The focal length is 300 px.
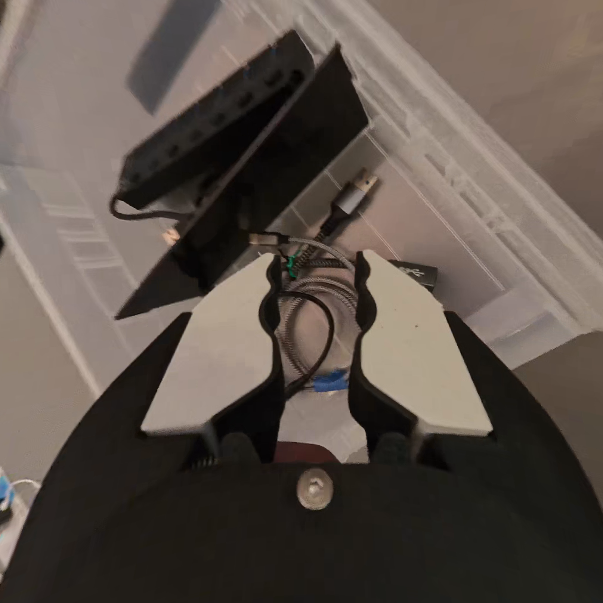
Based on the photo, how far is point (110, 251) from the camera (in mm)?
226

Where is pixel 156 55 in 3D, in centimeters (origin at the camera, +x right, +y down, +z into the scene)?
(-12.0, -20.6, 24.3)

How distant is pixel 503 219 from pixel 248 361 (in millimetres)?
99

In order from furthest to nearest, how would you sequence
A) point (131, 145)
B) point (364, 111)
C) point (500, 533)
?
point (131, 145), point (364, 111), point (500, 533)

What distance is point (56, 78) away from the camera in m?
0.186

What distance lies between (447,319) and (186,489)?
2.95 inches

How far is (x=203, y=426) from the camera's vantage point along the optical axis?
0.065 meters

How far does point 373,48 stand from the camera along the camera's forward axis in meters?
0.090

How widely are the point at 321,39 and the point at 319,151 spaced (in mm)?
52

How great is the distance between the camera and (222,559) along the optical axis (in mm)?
45

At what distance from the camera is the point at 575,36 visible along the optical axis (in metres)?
0.132

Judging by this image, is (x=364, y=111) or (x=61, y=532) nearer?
(x=61, y=532)

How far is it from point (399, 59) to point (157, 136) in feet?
0.666

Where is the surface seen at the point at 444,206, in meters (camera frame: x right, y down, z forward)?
(0.086, -0.058, 0.172)

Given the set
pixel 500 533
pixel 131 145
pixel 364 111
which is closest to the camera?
pixel 500 533

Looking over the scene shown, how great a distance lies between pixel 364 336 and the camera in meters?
0.083

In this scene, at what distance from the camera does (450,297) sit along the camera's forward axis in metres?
0.180

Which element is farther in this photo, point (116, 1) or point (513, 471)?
point (116, 1)

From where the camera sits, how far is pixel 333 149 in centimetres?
17.9

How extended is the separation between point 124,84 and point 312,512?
351mm

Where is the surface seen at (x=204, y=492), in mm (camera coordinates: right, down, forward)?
(-15, 30, 52)

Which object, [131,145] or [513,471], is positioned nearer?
[513,471]

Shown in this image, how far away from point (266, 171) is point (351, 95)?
0.057 meters
